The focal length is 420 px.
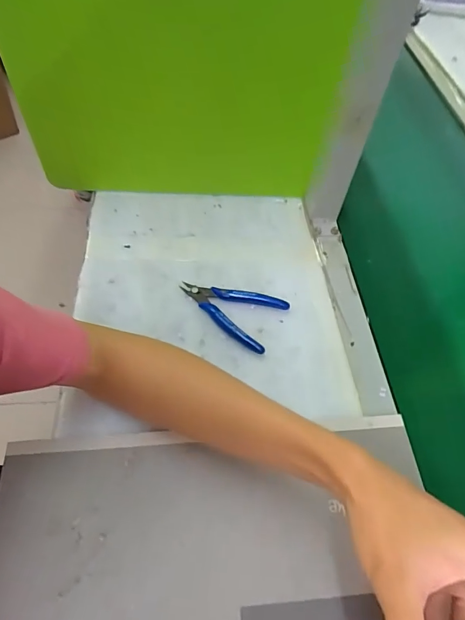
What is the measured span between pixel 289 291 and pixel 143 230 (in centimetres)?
20.9

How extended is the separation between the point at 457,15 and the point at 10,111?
5.551 ft

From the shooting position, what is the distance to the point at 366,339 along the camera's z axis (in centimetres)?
47.2

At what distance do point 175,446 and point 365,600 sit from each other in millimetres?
194

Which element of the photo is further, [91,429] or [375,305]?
[375,305]

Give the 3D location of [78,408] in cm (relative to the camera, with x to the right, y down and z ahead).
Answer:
(-14.8, 9.5, 40.0)

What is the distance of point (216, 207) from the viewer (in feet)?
1.91

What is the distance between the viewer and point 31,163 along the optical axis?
184.5 cm

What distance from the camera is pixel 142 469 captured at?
1.218 ft

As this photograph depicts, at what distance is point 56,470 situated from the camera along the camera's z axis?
364mm

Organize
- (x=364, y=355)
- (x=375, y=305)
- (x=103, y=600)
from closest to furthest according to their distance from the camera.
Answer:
(x=103, y=600) < (x=364, y=355) < (x=375, y=305)

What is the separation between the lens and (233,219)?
0.57 m

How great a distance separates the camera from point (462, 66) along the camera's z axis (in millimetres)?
943

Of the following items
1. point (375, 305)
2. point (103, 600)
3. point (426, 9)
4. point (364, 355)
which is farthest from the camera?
point (426, 9)

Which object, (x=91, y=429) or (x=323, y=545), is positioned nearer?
(x=323, y=545)

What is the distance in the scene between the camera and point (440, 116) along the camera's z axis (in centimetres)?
82.1

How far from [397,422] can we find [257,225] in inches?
12.01

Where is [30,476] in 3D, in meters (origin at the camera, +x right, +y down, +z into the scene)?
(-0.175, 0.144, 0.359)

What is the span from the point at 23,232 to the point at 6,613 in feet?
5.99

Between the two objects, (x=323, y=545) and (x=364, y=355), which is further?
(x=364, y=355)

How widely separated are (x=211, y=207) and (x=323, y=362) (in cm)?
27.0

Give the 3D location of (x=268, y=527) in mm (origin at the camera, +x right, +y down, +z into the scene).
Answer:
(31, 185, 352)

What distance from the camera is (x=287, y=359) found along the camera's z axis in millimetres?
448
